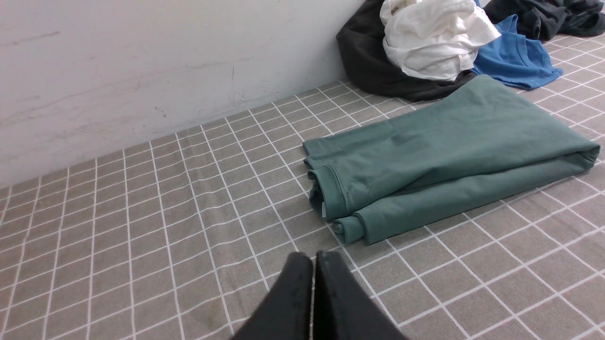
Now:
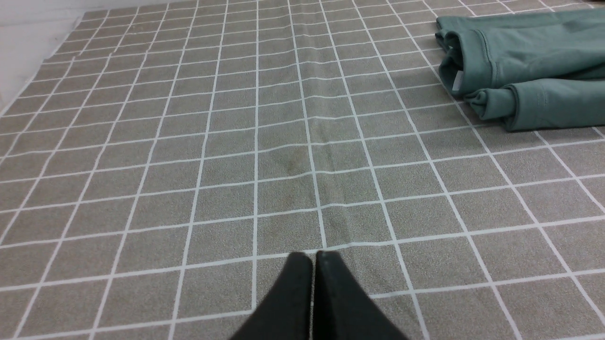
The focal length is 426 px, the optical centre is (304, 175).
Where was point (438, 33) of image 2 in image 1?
[305, 160]
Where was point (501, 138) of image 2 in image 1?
[363, 252]
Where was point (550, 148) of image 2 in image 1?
[397, 253]
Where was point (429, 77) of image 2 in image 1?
[305, 203]
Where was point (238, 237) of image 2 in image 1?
out of view
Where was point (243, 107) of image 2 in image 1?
[159, 270]
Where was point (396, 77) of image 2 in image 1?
[280, 209]
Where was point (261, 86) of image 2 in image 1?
[171, 243]
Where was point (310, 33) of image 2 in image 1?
[204, 176]
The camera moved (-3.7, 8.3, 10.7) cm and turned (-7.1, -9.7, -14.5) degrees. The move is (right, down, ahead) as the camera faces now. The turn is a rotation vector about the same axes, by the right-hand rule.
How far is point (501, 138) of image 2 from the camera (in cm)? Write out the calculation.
Match in image 1: (363, 252)
Lens distortion: small
Without the rotation = (363, 252) rotated by (7.1, 9.7, 14.5) degrees = (421, 222)
Shift in y = 222 - 138 = 84 px
Pixels from centre = 222 - 175 = 47 px
Depth = (focal length * move down - pixels from centre * move ahead) / shift = (426 * 8.3 - 47 * 10.7) / 84 = (3535.8 - 502.9) / 84 = 3032.9 / 84 = 36.1 cm
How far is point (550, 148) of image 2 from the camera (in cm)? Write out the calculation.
Match in image 1: (397, 253)
Lens distortion: small
Without the rotation = (397, 253) rotated by (7.1, 9.7, 14.5) degrees = (456, 233)
Shift in x = 456 - 550 = -94 px
Pixels from centre = 456 - 304 = 152 px
Depth = (focal length * move right - pixels from centre * move ahead) / shift = (426 * (-3.7) - 152 * 10.7) / (-94) = (-1576.2 - 1626.4) / (-94) = -3202.6 / (-94) = 34.1 cm
